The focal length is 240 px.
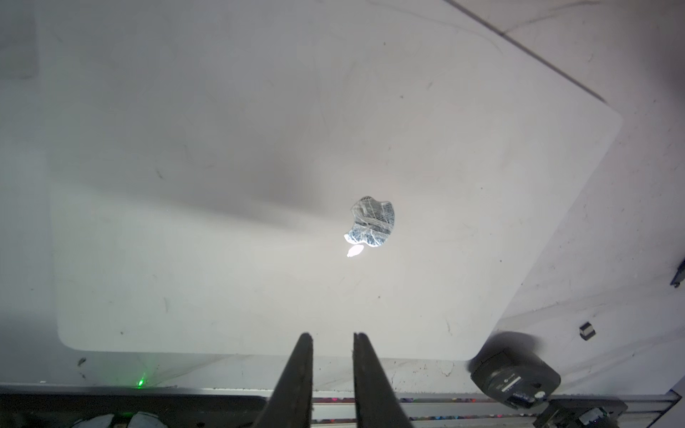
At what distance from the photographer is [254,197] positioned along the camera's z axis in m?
0.13

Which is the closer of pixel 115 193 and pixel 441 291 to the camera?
pixel 115 193

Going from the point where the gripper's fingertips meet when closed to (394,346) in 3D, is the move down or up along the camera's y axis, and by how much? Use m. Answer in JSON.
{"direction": "down", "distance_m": 0.060}

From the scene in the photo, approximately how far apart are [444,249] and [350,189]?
88 mm

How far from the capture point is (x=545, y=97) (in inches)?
5.53

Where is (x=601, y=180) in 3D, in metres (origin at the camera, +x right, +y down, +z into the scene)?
(0.209, -0.022, 0.189)

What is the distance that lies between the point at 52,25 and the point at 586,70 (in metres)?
0.27

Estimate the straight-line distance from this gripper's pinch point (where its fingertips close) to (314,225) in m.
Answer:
0.07

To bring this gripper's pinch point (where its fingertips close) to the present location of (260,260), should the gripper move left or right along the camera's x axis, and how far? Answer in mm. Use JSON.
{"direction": "left", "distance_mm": 47}

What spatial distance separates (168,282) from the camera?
0.14m

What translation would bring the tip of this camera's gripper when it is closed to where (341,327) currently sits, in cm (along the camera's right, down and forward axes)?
(0.3, 3.3, 8.9)

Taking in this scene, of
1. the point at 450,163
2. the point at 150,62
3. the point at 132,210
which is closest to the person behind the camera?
the point at 150,62

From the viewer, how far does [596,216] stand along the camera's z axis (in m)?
0.21

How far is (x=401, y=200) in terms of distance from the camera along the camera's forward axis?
0.478 feet

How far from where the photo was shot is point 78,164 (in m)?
0.11

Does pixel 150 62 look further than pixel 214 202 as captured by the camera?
No

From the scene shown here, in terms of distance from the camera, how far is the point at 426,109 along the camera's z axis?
128mm

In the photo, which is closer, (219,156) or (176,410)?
(219,156)

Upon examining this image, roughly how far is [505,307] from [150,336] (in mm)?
286

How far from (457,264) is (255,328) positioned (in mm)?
154

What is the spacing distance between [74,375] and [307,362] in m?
0.18

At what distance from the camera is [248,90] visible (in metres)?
0.11

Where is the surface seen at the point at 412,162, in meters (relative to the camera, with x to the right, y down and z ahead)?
(0.043, -0.026, 0.138)

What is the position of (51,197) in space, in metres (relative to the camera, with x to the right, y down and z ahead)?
(-0.132, -0.006, 0.111)

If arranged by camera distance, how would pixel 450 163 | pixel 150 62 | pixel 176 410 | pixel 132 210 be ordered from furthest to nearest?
pixel 176 410 → pixel 450 163 → pixel 132 210 → pixel 150 62

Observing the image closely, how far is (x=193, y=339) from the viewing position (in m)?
0.16

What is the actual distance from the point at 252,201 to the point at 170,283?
0.221ft
